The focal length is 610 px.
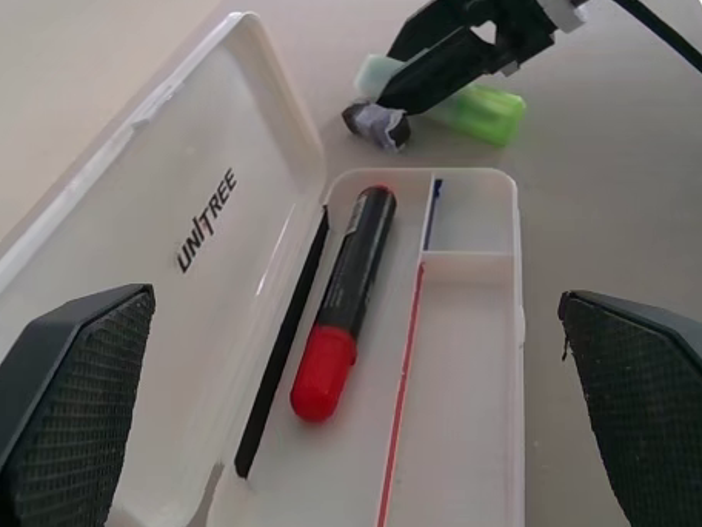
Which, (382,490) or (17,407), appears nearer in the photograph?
(17,407)

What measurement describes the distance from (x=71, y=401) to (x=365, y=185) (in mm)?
237

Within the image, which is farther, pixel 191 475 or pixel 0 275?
pixel 191 475

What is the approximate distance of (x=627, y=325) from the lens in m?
0.084

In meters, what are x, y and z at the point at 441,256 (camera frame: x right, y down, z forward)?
(0.035, -0.003, 0.242)

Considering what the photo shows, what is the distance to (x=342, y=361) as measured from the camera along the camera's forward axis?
8.24 inches

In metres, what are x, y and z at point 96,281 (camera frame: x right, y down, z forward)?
(-0.066, 0.005, 0.154)

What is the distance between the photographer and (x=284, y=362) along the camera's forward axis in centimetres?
22.1

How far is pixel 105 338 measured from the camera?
79mm

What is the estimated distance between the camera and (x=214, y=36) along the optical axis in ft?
0.735

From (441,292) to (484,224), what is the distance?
0.148ft

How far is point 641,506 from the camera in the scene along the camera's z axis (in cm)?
8.0

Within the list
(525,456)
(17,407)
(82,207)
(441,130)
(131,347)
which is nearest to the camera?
(17,407)

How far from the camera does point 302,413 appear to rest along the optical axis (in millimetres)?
200

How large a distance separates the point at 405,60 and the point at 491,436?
225mm

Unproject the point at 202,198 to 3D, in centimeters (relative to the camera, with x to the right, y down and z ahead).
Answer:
(-5.1, -2.2, 20.5)

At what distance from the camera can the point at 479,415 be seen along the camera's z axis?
0.639ft

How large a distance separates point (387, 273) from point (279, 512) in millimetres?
107

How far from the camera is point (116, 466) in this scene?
0.082 metres

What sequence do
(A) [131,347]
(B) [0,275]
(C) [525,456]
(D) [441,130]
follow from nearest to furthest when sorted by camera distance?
(A) [131,347] → (B) [0,275] → (C) [525,456] → (D) [441,130]

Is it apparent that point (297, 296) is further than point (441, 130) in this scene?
No

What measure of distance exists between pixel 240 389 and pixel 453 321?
81 millimetres

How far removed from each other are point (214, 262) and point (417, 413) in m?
0.085
